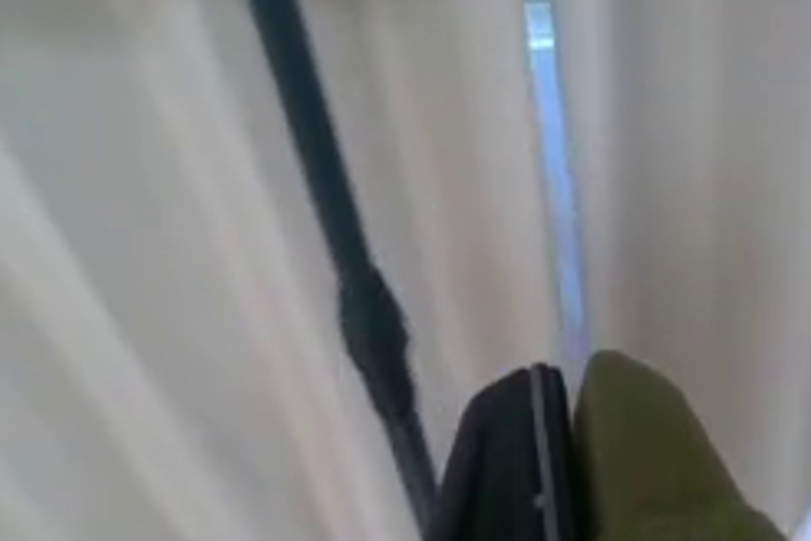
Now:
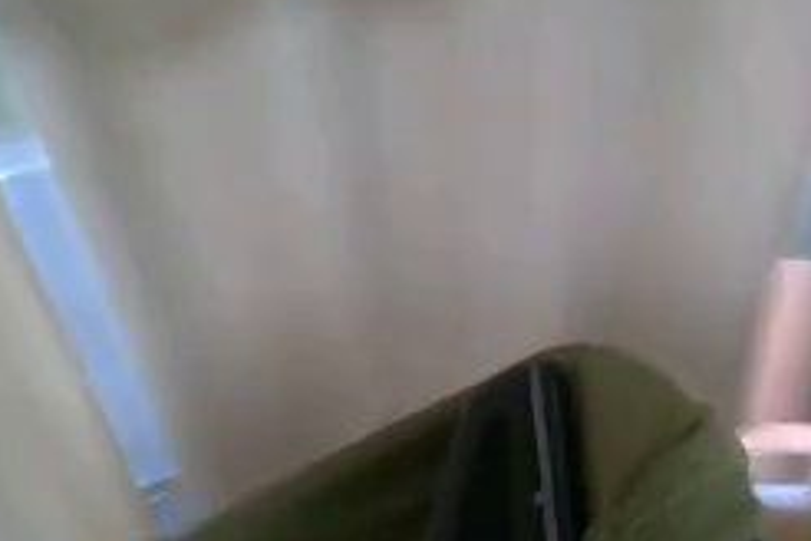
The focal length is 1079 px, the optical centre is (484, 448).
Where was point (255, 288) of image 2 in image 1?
[733, 192]
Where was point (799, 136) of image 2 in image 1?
out of view
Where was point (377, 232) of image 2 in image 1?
out of view
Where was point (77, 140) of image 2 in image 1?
[612, 17]
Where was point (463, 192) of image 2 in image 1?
out of view
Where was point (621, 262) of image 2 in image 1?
out of view
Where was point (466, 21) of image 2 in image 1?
out of view
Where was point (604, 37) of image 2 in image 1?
out of view
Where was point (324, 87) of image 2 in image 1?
out of view
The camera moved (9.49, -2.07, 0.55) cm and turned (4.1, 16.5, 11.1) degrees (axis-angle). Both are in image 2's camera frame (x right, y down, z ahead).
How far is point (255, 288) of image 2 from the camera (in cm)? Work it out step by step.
In image 1: (733, 192)
Lens distortion: small
Corrected for the turn = (733, 192) rotated by (-4.1, -16.5, -11.1) degrees = (374, 264)
Disparity in x = 374 - 255 = 119 px
Pixels from centre = 374 - 484 = -110 px
Depth = (focal length * move right - pixels from centre * move ahead) / disparity = (1079 * 9.49 - (-110) * 0.55) / 119 = (10239.71 - (-60.5)) / 119 = 10300.21 / 119 = 86.6 cm
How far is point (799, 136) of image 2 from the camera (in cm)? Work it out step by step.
In image 1: out of view, so can't triangulate
Estimated depth ≈ 93.8 cm
